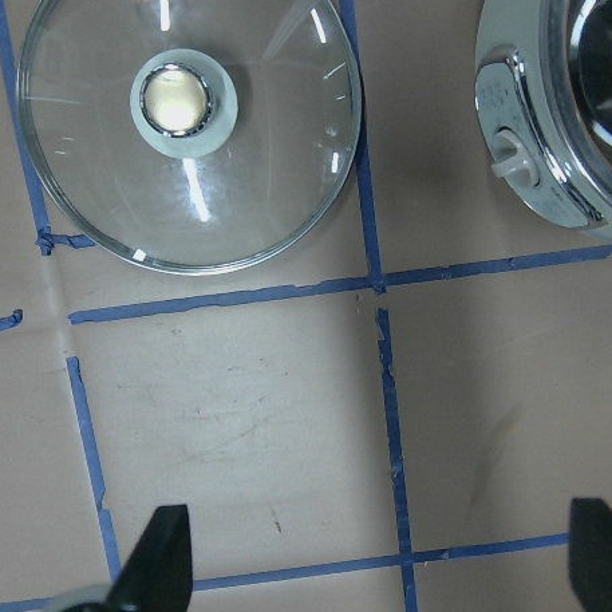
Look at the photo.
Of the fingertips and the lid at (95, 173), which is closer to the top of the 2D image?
The lid at (95, 173).

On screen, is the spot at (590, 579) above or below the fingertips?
Below.

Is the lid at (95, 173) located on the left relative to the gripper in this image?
Yes.

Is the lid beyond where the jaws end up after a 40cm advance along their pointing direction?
No.

